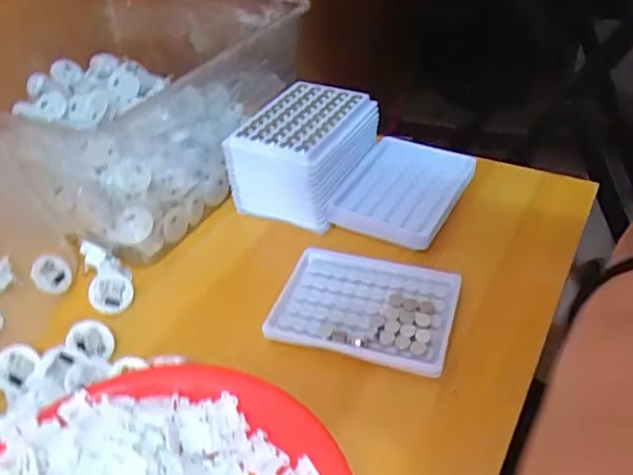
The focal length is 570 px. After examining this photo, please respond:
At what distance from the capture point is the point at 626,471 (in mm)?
160

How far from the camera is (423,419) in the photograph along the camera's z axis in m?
0.36

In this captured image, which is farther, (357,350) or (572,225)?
(572,225)

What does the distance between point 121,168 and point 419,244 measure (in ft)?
0.89

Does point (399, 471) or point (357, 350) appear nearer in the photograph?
point (399, 471)

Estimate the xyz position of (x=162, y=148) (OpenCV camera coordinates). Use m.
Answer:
(-0.144, -0.084, 0.536)

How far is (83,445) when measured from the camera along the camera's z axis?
0.33 meters

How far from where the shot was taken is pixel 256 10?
546 mm

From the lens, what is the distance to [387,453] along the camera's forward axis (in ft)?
1.14

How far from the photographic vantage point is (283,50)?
1.700 ft

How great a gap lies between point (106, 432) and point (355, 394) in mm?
157

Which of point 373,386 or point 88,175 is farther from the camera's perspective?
point 88,175

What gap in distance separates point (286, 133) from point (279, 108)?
0.04 meters

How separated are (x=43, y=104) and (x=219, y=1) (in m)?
0.20

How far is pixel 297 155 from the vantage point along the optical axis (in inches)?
18.30

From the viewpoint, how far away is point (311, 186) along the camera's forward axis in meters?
0.48

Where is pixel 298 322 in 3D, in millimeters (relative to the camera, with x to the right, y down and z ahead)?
(-13, 62, 415)

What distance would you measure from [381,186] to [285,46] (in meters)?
0.15

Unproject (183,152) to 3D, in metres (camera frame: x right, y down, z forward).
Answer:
(-0.127, -0.080, 0.540)

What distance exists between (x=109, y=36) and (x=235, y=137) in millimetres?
273

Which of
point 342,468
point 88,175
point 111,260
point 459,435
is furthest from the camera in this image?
point 88,175

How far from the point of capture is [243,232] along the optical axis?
1.725ft

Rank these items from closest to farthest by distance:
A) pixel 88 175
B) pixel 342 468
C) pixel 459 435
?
1. pixel 342 468
2. pixel 459 435
3. pixel 88 175
